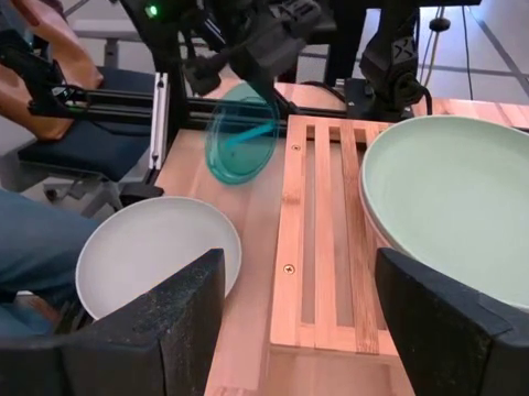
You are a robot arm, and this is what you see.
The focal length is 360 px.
### how far till the fingertips are even with the large mint-green plate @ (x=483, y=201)
approximately 171 millimetres

### Need the left-right offset of the large mint-green plate wrt the fingertips.
right by 161 millimetres

